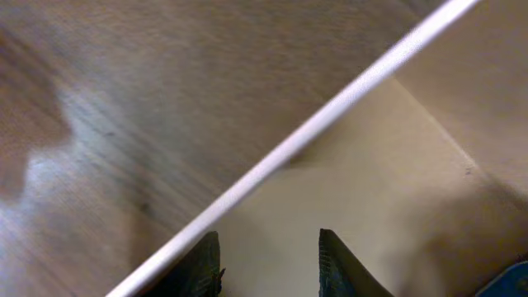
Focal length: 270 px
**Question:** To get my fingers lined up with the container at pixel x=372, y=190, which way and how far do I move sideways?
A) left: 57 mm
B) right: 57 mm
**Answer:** B)

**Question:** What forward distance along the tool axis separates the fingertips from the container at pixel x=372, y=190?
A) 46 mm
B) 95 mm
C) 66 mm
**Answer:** A)

